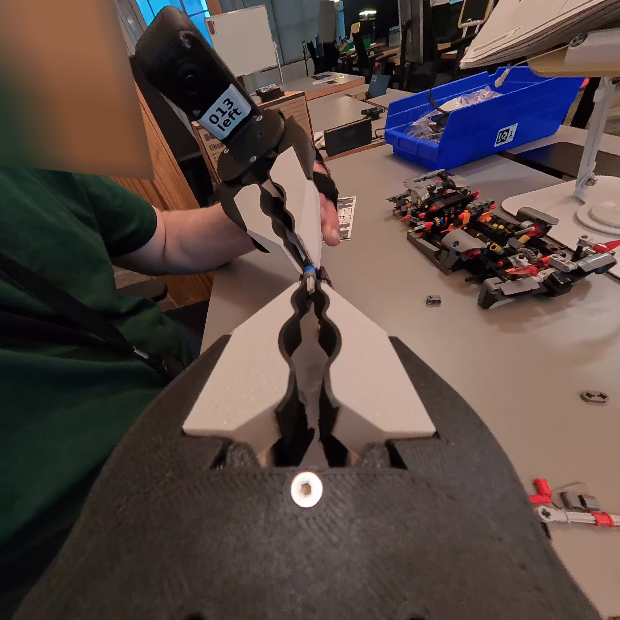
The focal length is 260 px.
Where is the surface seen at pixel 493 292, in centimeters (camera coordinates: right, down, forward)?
(18.0, -1.7, 25.5)

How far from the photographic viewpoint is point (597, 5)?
0.228 meters

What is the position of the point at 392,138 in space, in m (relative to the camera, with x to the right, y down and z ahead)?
(0.190, -0.395, 0.598)

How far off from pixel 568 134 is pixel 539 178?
0.707 feet

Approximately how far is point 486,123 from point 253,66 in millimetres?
4636

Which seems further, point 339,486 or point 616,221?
point 616,221

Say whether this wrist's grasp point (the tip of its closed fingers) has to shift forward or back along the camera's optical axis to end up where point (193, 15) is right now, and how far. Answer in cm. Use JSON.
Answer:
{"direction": "forward", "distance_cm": 414.5}

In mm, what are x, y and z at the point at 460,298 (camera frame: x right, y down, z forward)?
(170, -13, 292)

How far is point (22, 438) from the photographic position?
0.170 meters

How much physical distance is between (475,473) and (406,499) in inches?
0.75

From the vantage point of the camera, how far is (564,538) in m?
0.153

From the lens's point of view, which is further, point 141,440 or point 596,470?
point 596,470

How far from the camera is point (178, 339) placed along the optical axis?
1.124ft

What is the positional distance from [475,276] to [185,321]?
1.443 feet

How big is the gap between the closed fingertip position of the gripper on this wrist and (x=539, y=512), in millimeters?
193

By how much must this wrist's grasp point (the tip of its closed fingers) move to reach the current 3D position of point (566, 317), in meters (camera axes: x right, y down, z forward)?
(0.246, 0.022, 0.098)

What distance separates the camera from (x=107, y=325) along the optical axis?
243 mm

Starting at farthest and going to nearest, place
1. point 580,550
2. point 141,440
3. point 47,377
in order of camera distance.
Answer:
point 47,377, point 580,550, point 141,440

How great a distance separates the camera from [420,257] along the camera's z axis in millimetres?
356

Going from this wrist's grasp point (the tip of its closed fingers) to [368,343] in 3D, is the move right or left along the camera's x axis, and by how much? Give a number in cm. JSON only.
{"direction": "right", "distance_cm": 2.0}

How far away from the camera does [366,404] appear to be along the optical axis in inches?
2.76

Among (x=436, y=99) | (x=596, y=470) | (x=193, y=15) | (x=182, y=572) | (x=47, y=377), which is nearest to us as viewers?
(x=182, y=572)

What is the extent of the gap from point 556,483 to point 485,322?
0.456ft

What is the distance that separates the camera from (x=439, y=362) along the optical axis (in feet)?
0.803

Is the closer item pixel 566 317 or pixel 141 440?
pixel 141 440

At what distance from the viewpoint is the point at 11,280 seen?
0.191m

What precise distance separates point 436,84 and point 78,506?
308.1 centimetres
